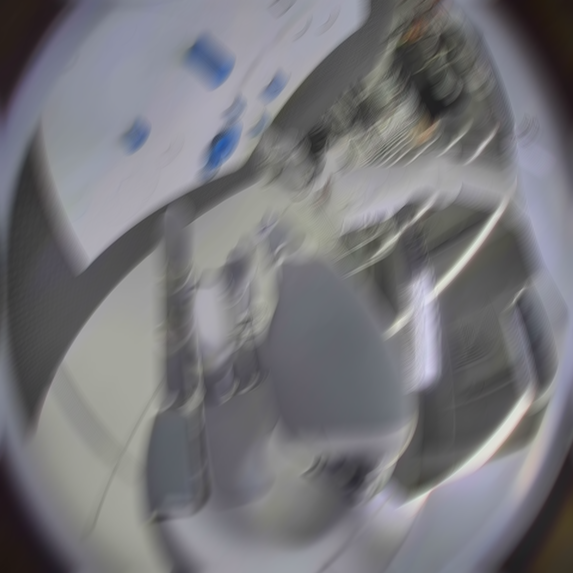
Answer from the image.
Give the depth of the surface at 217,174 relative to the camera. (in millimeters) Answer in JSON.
{"value_mm": 325}
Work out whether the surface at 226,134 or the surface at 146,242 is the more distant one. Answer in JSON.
{"value": "surface at 146,242"}
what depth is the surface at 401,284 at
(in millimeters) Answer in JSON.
{"value_mm": 2090}
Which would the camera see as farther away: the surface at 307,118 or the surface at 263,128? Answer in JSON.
{"value": "surface at 307,118"}
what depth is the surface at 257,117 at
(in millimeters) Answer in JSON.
{"value_mm": 243}
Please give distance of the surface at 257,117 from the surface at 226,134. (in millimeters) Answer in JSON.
{"value_mm": 89}
